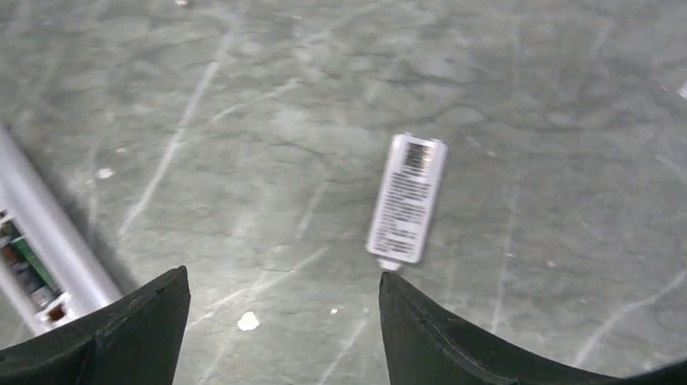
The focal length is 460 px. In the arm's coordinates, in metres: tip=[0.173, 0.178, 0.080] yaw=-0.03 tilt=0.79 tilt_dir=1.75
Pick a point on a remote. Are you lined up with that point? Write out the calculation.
Remote: at (19, 226)
Spot straight below the gripper: (319, 245)
Gap right in the picture ≈ -0.145 m
Gap up in the picture ≈ 0.010 m
Picture right, in the arm's axes = (cos(yaw), sin(yaw)) = (cos(-0.03), sin(-0.03)) = (1.000, -0.030)
Picture up, in the arm's axes = (-sin(yaw), cos(yaw)) = (0.030, 1.000)
Move = gap right × picture right + gap up × picture up = -0.145 × (1.000, -0.030) + 0.010 × (0.030, 1.000) = (-0.145, 0.014) m
Goal = tip + move = (0.173, 0.178) + (-0.145, 0.014) = (0.028, 0.192) m
Distance to move = √((-0.145)² + 0.014²) = 0.146 m
Lined up (within 0.02 m)? 0.146 ≥ 0.02, so no
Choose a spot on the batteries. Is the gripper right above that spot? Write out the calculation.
Batteries: at (26, 268)
Spot straight below the gripper: (319, 245)
Gap right in the picture ≈ -0.144 m
Gap up in the picture ≈ -0.012 m
Picture right, in the arm's axes = (cos(yaw), sin(yaw)) = (cos(-0.03), sin(-0.03)) = (1.000, -0.030)
Picture up, in the arm's axes = (-sin(yaw), cos(yaw)) = (0.030, 1.000)
Move = gap right × picture right + gap up × picture up = -0.144 × (1.000, -0.030) + (-0.012) × (0.030, 1.000) = (-0.144, -0.008) m
Goal = tip + move = (0.173, 0.178) + (-0.144, -0.008) = (0.029, 0.170) m
Distance to move = √((-0.144)² + (-0.008)²) = 0.144 m
Lined up (within 0.02 m)? 0.144 ≥ 0.02, so no
